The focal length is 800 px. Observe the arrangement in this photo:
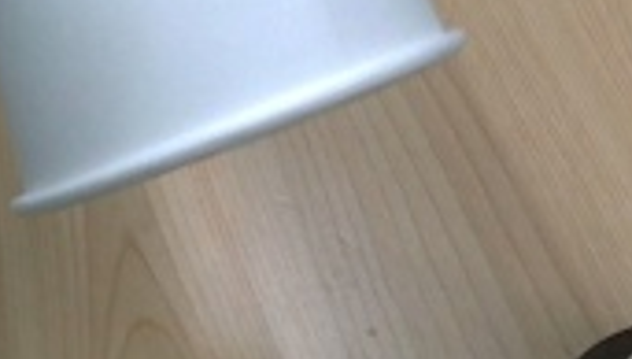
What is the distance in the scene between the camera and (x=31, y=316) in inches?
8.91

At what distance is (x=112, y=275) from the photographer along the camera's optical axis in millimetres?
238

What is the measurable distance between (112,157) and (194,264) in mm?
134

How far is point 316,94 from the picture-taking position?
11.2cm

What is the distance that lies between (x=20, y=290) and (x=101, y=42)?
0.464ft

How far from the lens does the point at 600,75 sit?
12.39 inches

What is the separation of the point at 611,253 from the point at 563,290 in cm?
2.4

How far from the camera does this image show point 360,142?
11.09 inches

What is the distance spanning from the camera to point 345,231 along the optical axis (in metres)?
0.258

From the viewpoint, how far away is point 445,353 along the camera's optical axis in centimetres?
23.5

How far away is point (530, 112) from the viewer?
299 millimetres

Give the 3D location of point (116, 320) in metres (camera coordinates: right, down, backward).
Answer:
(-0.058, 0.041, -0.229)

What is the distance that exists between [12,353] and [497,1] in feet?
0.757

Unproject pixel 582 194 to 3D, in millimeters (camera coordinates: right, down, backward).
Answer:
(89, 5, -278)

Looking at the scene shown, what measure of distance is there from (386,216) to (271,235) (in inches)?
1.51

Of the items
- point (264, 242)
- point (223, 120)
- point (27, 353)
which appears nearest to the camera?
point (223, 120)

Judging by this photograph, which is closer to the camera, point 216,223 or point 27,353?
point 27,353

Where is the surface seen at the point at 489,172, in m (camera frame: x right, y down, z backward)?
(0.059, -0.002, -0.280)

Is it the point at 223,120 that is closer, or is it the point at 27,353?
the point at 223,120

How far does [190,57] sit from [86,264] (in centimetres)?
14.5

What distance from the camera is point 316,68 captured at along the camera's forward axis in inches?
4.47

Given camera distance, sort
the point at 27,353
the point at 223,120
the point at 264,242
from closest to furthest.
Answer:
the point at 223,120 < the point at 27,353 < the point at 264,242

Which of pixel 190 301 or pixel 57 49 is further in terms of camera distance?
pixel 190 301
